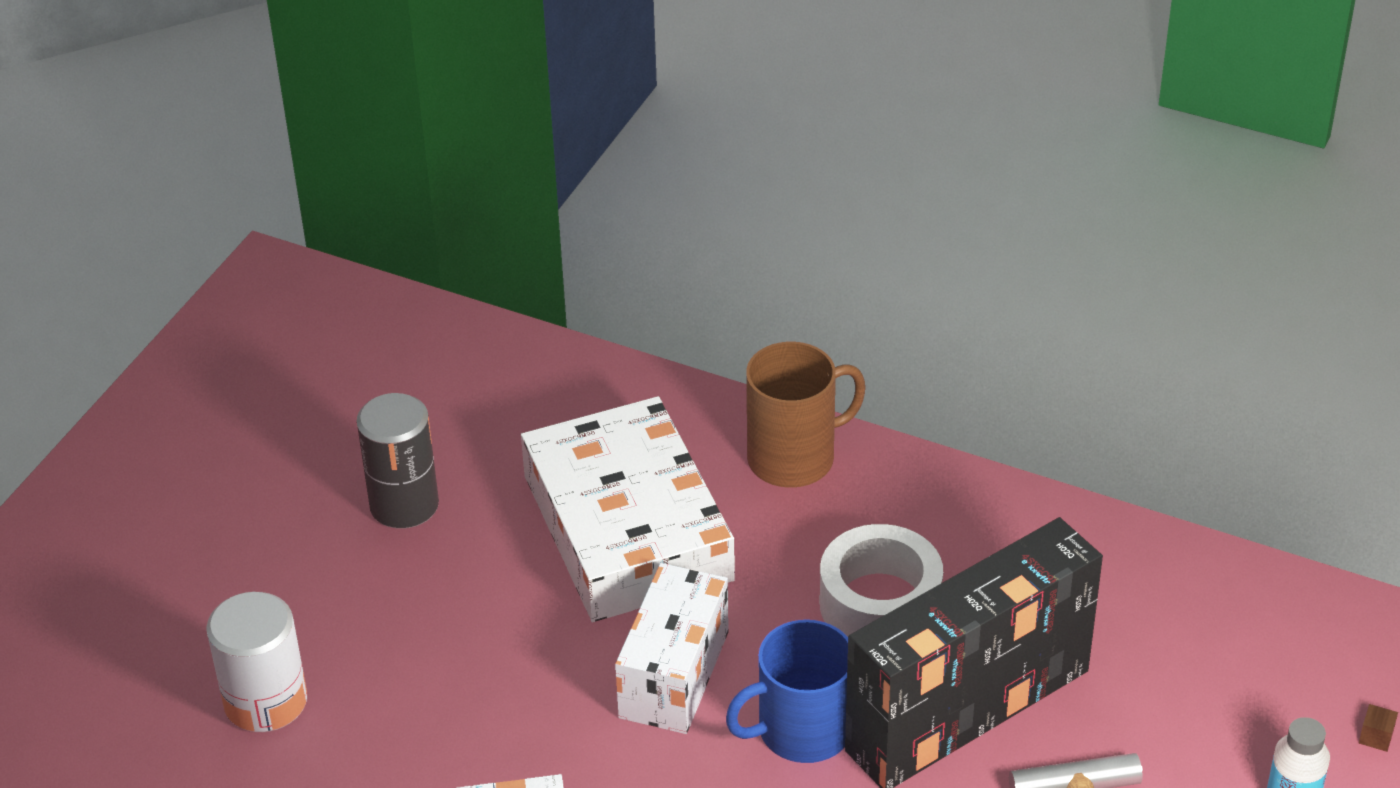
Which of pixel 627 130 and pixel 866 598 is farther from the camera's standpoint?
pixel 627 130

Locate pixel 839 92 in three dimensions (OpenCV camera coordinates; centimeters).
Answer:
(23.1, -49.9, 439.2)

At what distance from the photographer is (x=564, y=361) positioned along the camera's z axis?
8.784ft

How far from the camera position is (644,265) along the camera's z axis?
13.407 ft

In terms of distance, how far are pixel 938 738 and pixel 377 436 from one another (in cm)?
58.3

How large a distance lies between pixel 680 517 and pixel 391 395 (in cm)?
29.3

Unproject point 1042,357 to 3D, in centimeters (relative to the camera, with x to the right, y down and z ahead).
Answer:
(50.6, -5.4, 391.9)

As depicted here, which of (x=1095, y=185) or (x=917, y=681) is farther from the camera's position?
(x=1095, y=185)

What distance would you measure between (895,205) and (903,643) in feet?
6.728

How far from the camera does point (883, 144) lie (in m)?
4.291

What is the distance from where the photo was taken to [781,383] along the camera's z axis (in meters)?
2.558

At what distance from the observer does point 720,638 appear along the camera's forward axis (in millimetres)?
2383

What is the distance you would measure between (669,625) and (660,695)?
0.062 meters

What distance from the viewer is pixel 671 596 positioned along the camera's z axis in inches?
92.30

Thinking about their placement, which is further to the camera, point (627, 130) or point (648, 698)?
point (627, 130)

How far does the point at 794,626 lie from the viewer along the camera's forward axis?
229.6 cm

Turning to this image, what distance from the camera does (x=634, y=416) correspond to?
99.71 inches
